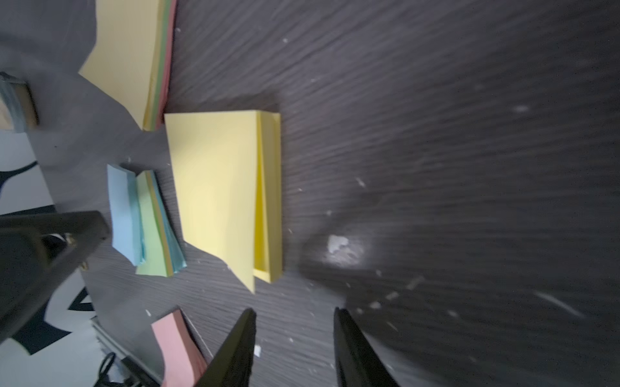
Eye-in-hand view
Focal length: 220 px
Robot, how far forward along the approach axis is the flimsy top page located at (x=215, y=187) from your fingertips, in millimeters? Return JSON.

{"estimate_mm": 36}

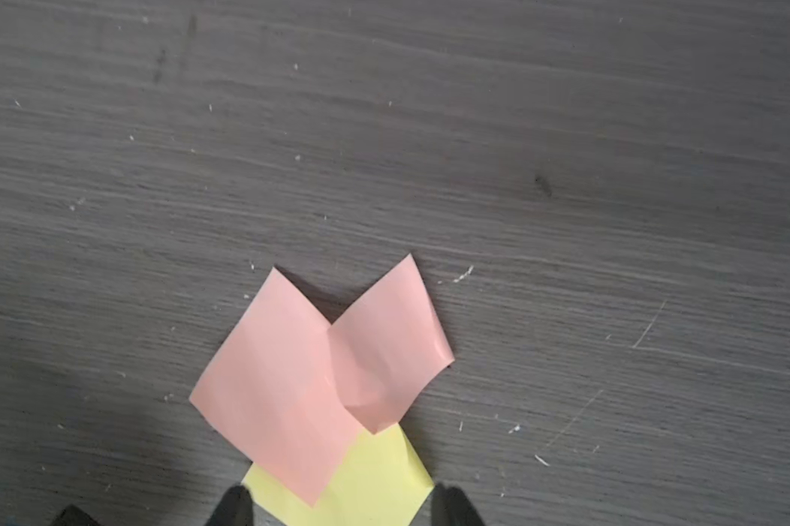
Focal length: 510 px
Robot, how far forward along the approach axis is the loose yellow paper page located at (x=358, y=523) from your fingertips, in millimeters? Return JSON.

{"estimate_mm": 91}

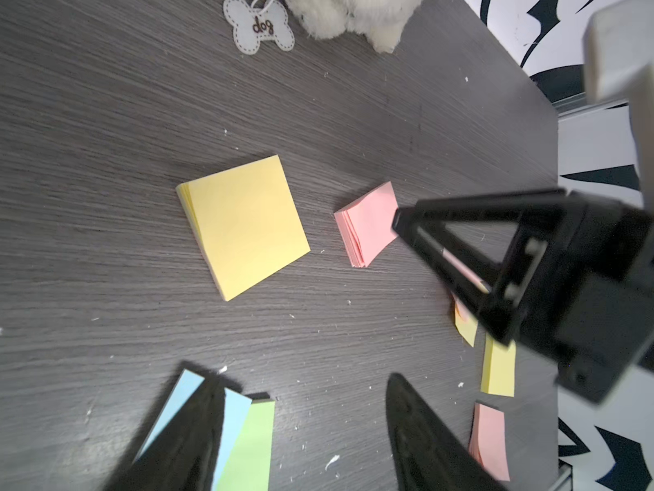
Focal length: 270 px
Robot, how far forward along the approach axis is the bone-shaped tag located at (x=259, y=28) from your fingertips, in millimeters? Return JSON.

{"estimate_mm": 188}

